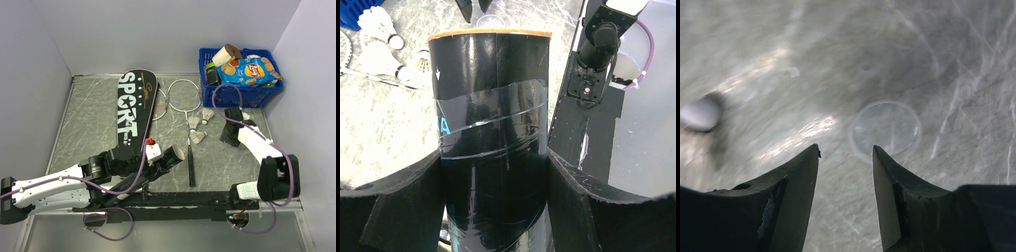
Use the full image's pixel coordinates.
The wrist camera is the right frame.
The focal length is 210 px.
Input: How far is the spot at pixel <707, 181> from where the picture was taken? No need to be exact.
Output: 22 cm
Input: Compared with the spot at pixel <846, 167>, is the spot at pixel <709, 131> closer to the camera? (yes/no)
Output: Yes
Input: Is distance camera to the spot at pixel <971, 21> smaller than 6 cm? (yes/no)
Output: No
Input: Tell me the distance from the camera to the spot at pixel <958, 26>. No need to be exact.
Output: 16 cm
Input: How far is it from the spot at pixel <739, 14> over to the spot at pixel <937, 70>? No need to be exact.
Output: 16 cm
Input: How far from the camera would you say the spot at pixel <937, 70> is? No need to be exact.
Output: 17 cm
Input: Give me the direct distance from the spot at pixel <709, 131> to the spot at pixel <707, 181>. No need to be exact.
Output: 8 cm
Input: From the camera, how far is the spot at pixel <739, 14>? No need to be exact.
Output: 16 cm
